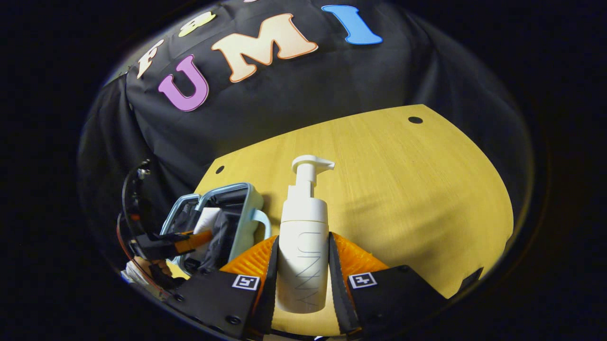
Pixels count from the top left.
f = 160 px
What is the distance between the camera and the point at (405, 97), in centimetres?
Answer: Maybe 49.3 cm.
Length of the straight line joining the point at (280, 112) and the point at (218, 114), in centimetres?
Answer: About 30.6 cm.
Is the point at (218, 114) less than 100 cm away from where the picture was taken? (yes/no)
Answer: Yes
